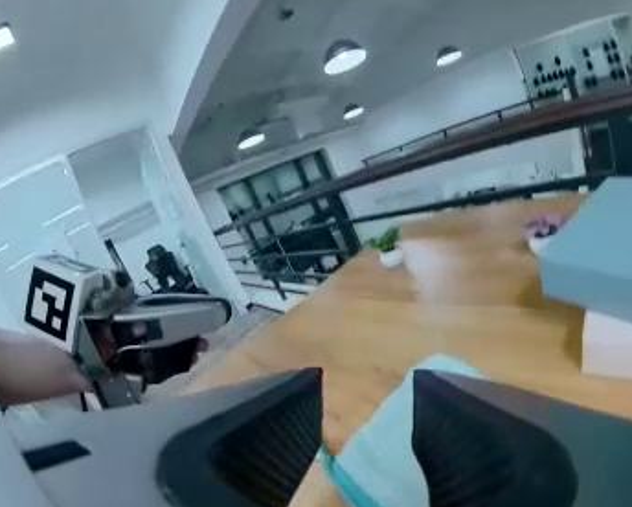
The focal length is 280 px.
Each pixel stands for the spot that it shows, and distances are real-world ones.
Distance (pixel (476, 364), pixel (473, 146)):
29.2 inches
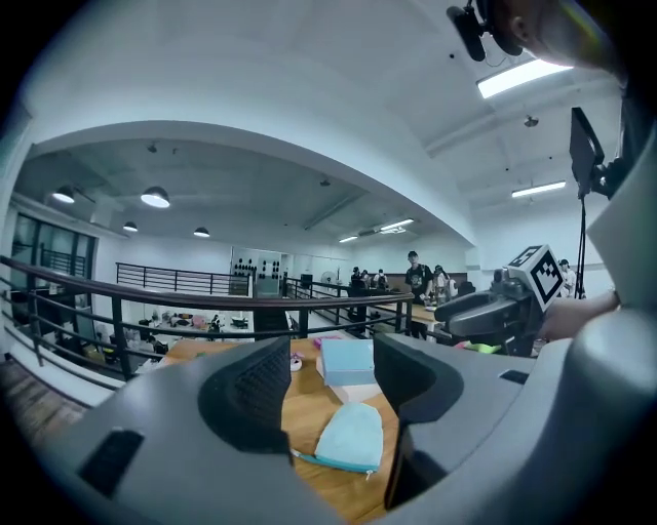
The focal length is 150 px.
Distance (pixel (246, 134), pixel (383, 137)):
64.0 inches
